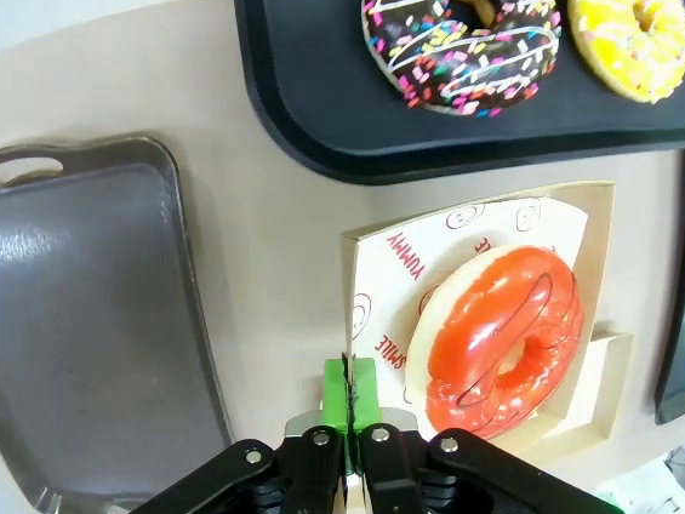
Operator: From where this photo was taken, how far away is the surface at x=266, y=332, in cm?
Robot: 35.4 cm
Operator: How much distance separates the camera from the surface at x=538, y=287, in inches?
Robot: 6.5 in
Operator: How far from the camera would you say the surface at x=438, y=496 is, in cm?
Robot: 9.8 cm
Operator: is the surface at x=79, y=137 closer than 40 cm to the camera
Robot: yes
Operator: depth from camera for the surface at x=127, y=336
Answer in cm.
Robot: 33.8 cm
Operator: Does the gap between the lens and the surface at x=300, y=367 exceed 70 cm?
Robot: no
